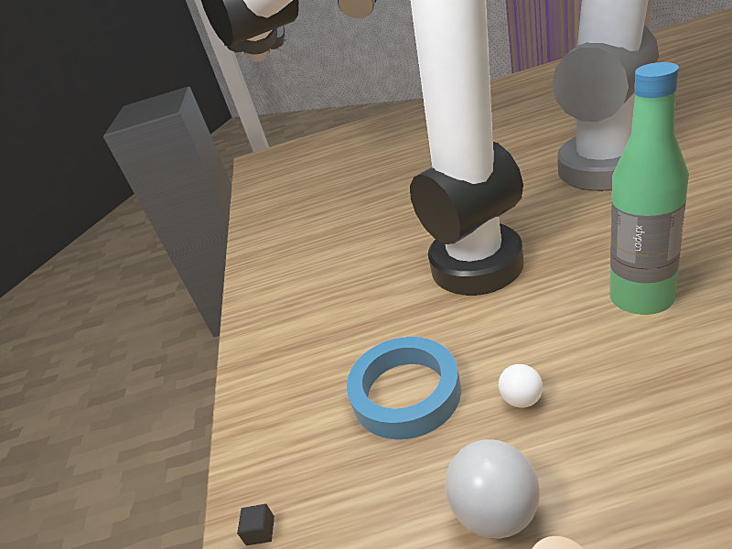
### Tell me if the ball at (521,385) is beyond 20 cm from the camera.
yes

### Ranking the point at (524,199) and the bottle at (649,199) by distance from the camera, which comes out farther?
The point at (524,199) is more distant.

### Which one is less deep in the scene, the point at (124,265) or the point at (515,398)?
The point at (515,398) sits closer.

